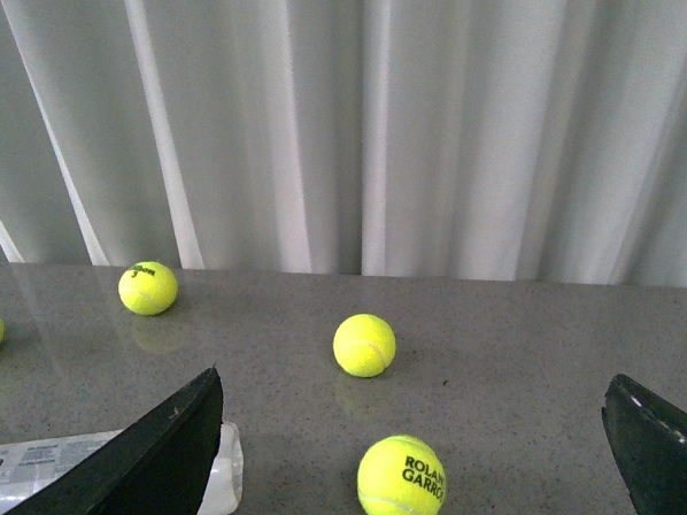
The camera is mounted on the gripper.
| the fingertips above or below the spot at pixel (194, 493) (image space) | Above |
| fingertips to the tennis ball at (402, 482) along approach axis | 5 inches |
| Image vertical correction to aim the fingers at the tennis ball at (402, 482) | Down |
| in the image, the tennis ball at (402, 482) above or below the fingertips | Below |
